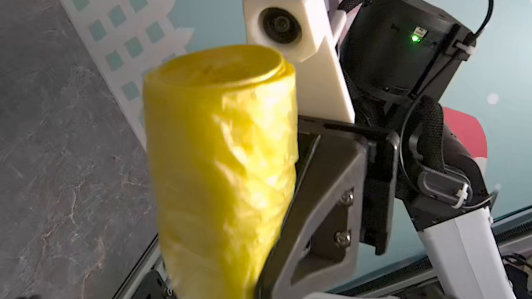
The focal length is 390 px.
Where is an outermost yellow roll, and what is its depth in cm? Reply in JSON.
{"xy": [220, 95], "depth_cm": 11.5}
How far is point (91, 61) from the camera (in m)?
0.623
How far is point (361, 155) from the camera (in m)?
0.183
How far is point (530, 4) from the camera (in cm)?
54.1
